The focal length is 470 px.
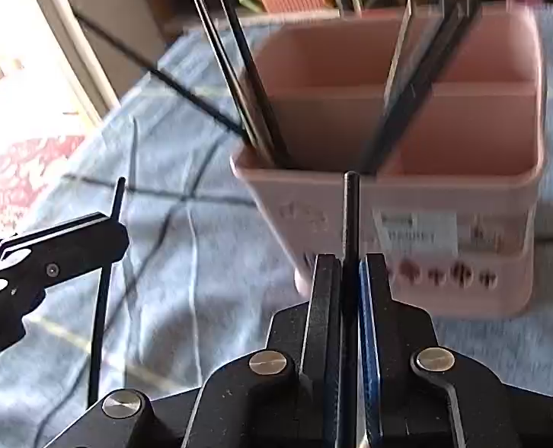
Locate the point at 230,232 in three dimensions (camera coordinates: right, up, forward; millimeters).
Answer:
(-36, -7, 364)

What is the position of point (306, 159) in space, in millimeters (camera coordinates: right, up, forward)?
(16, 35, 254)

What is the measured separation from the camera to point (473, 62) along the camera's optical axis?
0.22 m

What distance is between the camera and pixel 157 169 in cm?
45.7

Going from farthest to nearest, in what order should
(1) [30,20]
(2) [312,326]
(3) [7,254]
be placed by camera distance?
(1) [30,20]
(3) [7,254]
(2) [312,326]

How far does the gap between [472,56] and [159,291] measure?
27.0 cm

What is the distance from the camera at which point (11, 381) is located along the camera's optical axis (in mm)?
337

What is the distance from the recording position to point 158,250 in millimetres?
378

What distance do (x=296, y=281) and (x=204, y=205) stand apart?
0.13 m

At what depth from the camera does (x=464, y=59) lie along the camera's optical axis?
22.3cm

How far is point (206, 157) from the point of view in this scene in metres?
0.44

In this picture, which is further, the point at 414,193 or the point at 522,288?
the point at 522,288

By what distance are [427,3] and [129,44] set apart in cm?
103.9

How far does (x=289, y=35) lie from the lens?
10.04 inches

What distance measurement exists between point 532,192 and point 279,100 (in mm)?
134

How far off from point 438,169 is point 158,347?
0.718 feet

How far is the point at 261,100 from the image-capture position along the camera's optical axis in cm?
24.0

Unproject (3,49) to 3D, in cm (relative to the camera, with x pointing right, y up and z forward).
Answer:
(-228.6, 129.7, 316.6)

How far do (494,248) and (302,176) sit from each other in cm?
9.6

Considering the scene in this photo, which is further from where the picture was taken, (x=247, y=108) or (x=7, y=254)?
(x=247, y=108)

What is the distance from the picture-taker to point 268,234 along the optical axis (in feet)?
1.14

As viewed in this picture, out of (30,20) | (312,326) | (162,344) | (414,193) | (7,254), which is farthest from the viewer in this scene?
(30,20)

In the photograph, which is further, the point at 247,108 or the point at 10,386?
the point at 10,386
